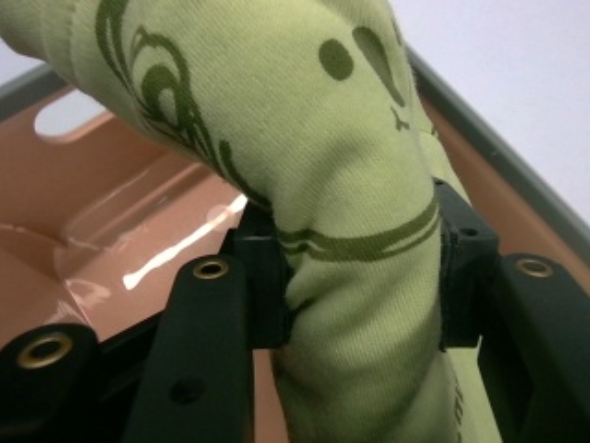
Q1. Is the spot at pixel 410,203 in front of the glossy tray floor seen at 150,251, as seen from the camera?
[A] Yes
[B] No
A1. A

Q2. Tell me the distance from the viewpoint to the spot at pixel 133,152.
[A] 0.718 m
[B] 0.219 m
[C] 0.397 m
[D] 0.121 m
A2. B

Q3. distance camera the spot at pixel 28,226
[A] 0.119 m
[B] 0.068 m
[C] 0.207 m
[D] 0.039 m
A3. C

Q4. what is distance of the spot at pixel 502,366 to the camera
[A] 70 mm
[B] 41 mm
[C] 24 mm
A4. A

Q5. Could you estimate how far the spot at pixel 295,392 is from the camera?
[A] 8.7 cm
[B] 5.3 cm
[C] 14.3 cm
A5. A

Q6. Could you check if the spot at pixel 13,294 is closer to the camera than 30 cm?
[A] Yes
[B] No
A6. A

